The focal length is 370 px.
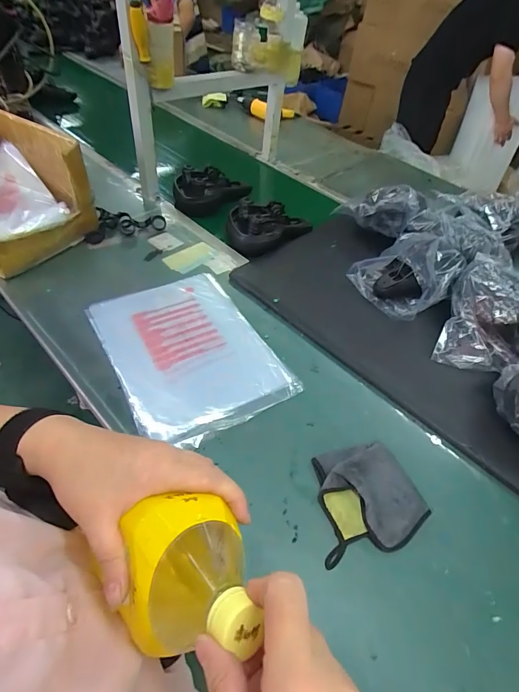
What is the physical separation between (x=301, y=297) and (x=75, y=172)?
1.988 feet

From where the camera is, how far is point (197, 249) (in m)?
1.030

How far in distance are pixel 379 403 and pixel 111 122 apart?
1.561m

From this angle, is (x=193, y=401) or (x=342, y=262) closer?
(x=193, y=401)

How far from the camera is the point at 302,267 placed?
1.004 metres

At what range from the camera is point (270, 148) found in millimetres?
1352

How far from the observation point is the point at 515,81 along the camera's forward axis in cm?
195.5

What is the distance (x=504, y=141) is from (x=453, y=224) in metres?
1.603

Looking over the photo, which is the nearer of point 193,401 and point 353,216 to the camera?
point 193,401

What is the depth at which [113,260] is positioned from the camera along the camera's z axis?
0.964 metres

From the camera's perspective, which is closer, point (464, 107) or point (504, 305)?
point (504, 305)

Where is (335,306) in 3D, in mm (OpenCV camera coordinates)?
(188, -98, 916)

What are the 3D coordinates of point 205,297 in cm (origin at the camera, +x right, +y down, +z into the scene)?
(-13.2, -12.0, 91.4)

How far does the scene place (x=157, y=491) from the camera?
264mm

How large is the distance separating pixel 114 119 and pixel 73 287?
3.473ft

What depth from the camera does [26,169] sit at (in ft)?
3.339

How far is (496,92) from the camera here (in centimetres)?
198.8

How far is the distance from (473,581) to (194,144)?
168.6cm

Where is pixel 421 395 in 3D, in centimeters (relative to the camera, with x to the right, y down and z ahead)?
(35.1, 10.7, 80.6)

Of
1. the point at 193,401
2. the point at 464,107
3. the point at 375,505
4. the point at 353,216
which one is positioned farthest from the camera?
the point at 464,107

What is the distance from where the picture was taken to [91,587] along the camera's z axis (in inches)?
11.38

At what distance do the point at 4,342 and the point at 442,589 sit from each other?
1850 mm

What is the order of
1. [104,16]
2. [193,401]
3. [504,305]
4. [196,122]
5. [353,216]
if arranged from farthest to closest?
[104,16], [196,122], [353,216], [504,305], [193,401]
